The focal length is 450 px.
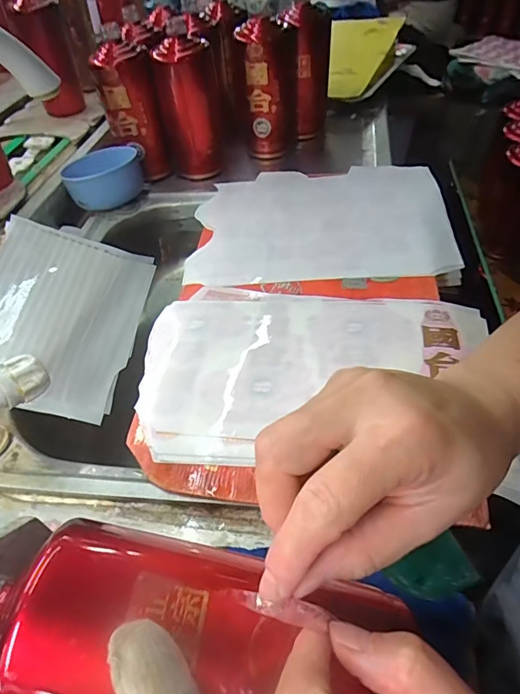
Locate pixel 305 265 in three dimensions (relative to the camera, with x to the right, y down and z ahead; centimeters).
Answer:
(5.2, -9.2, 51.1)

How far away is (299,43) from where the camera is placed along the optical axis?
588 mm

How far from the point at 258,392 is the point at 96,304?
10.00 inches

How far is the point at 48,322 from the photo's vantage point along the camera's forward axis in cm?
49.6

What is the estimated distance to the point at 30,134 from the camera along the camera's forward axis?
72.6 cm

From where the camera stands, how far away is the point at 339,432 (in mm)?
176

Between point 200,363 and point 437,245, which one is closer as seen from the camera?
point 200,363

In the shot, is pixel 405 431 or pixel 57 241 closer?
pixel 405 431

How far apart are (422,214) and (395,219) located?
33mm

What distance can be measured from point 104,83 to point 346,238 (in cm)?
35.3

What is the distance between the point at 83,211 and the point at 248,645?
57.2 centimetres

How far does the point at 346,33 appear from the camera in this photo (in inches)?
35.65

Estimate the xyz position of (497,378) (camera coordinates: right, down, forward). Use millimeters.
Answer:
(120, 16, 229)

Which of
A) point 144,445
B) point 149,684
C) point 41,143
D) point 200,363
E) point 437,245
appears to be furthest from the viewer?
point 41,143

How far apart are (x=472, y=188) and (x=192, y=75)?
0.613 metres

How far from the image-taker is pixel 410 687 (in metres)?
0.149

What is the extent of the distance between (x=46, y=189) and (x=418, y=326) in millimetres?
519

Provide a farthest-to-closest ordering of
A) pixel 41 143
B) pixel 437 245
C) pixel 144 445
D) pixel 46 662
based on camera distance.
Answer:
pixel 41 143, pixel 437 245, pixel 144 445, pixel 46 662

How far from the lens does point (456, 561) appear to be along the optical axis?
22.0cm

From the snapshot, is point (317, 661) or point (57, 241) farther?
point (57, 241)

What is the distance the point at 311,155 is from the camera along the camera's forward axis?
0.697 m

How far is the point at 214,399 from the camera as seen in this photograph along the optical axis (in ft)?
1.264

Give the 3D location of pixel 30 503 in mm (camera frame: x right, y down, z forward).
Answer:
(-179, 122, 352)
